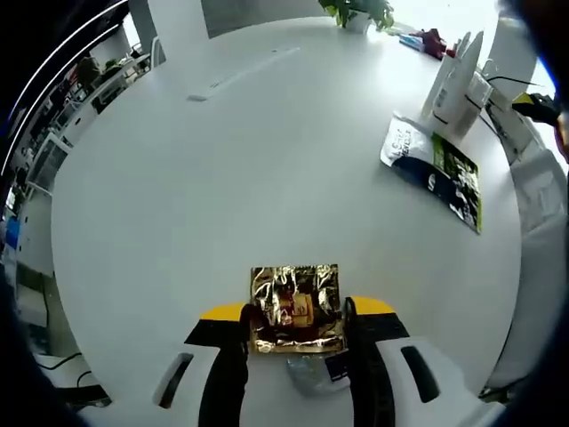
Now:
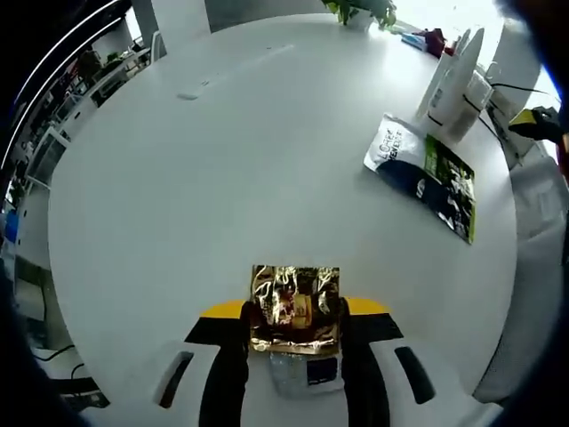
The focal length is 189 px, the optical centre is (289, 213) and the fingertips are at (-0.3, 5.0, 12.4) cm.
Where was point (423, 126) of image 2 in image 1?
[430, 125]
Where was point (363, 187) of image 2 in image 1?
[378, 182]
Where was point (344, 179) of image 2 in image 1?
[356, 176]
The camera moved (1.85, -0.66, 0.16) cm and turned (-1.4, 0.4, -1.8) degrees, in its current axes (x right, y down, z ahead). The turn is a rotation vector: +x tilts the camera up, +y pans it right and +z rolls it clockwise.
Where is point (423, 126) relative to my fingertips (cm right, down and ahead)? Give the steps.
Same point in image 1: (430, 125)
Lens distortion: too large to triangulate
Depth by eye ~ 18.3 cm
Right of the camera ~ 17.7 cm
Down from the camera ~ -11.4 cm
Offset = (right, down, depth) - fingertips = (17.7, -11.4, 18.3) - (-0.3, 5.0, 12.4) = (18.0, -16.4, 5.9) cm
Between the fingers? no
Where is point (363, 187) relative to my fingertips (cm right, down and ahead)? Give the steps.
Same point in image 1: (378, 182)
Lens distortion: too large to triangulate
Depth by eye ~ 15.7 cm
Right of the camera ~ 6.5 cm
Down from the camera ~ -2.3 cm
Offset = (right, down, depth) - fingertips = (6.5, -2.3, 15.7) - (-0.3, 5.0, 12.4) = (6.8, -7.3, 3.3) cm
Between the fingers? no
